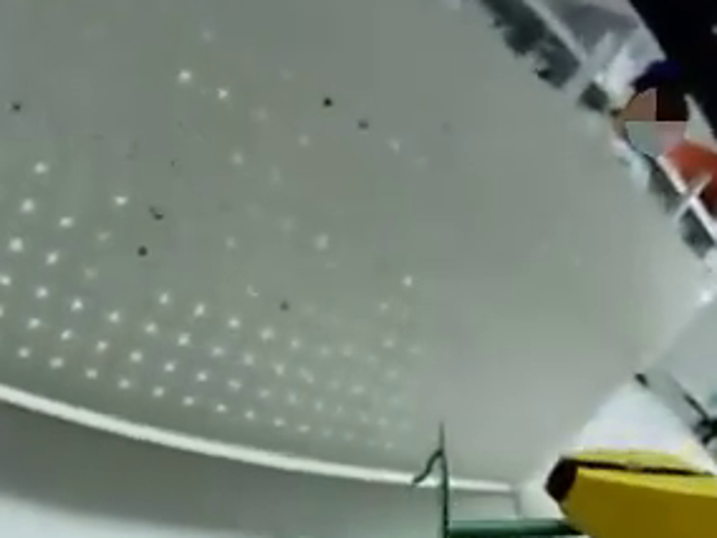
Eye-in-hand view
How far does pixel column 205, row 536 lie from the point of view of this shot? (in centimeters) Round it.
From the viewpoint of this photo, pixel column 205, row 536 is 34 centimeters away.

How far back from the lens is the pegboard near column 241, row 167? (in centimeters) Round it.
The range from the camera to the pegboard near column 241, row 167 is 30 centimeters.

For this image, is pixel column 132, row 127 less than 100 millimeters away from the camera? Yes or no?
No.

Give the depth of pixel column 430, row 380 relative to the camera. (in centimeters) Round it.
Seen from the camera, pixel column 430, row 380 lies at a depth of 45 centimeters.

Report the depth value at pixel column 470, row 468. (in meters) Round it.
Looking through the camera, pixel column 470, row 468 is about 0.56 meters away.

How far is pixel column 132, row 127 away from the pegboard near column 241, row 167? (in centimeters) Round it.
Measured point to point, pixel column 132, row 127 and the pegboard near column 241, row 167 are 7 centimeters apart.

